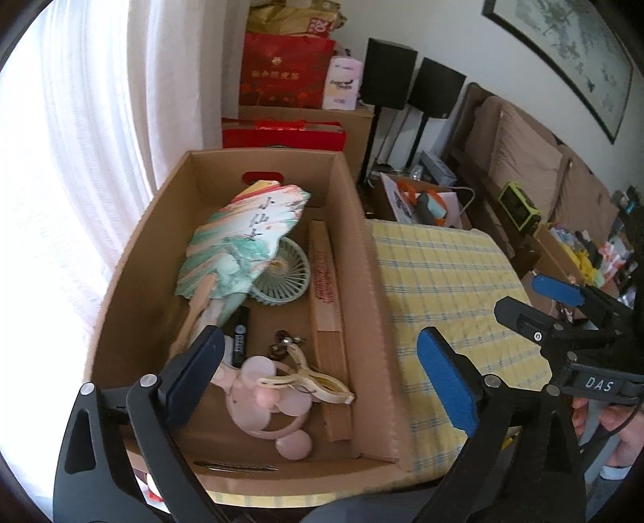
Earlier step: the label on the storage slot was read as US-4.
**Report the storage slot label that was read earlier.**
US-4

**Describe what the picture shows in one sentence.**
Black gripper jaws with blue pads reach toward an open cardboard box of assorted items on a cloth-covered table, with speakers and a brown sofa in the background.

**What's the distance from my viewpoint to the cardboard box at column 364, row 306?**
0.200 m

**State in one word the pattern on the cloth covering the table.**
Checkered

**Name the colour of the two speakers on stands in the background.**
Black

**how far away is the spot at column 345, row 315 from the camera in this shot**
0.264 m

**Checking: how far is the point at column 246, row 241 from the cardboard box at column 364, row 306?**
0.145 m

**What's the front-to-back distance from the spot at column 318, row 396 to the point at column 246, row 241, relative to the camera?**
0.066 m

